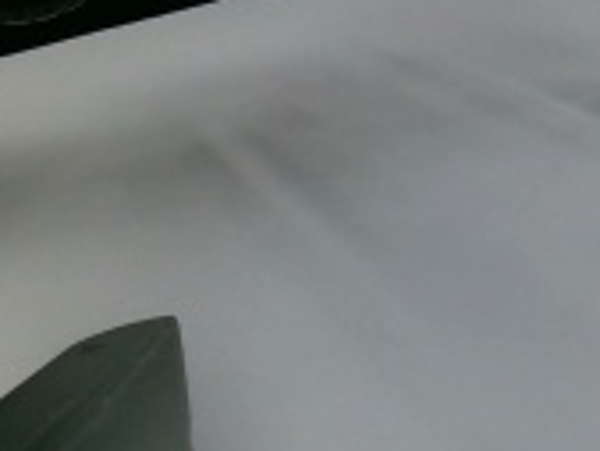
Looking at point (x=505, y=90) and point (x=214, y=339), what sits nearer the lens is point (x=214, y=339).
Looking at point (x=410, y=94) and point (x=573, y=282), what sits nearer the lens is point (x=573, y=282).
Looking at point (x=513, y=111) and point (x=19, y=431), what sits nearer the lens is point (x=19, y=431).
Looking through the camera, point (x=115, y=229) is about 343 mm away.
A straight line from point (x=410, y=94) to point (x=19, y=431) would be 340 mm long.
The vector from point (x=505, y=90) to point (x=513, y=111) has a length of 25 mm.
